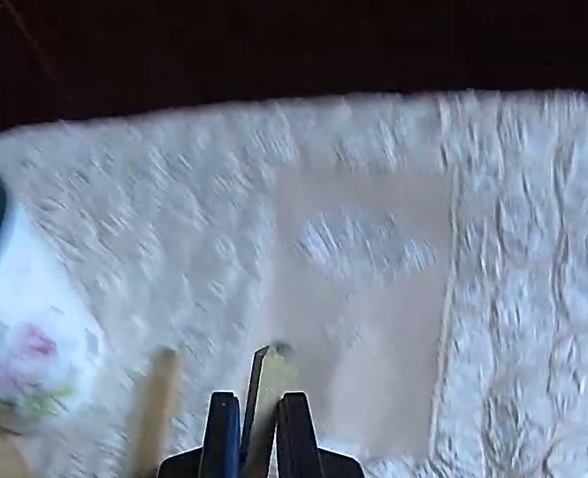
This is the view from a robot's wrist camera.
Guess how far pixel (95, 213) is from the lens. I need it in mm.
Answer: 345 millimeters
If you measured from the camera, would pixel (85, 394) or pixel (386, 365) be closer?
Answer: pixel (386, 365)
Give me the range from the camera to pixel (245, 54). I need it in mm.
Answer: 961 millimeters
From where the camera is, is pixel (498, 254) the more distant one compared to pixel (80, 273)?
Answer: nope
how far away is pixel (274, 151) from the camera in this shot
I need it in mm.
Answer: 299 millimeters
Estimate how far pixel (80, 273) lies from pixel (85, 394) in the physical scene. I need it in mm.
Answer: 90 millimeters
